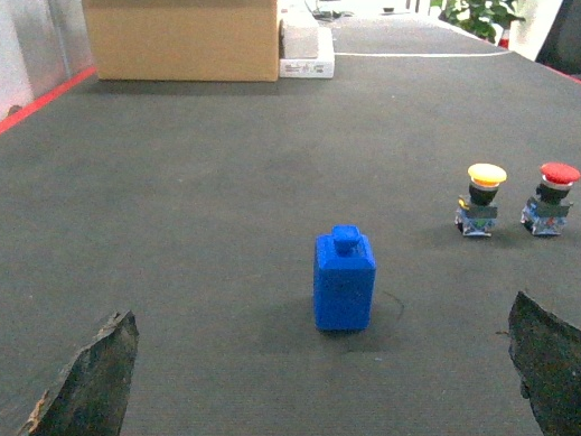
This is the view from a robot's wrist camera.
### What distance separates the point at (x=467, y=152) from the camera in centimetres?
Depth: 75.1 cm.

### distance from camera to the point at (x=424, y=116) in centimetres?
Roughly 91.4 cm.

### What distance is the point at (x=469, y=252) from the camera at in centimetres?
Around 49.6 cm.

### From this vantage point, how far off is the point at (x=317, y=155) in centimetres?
It's 73.4 cm away.

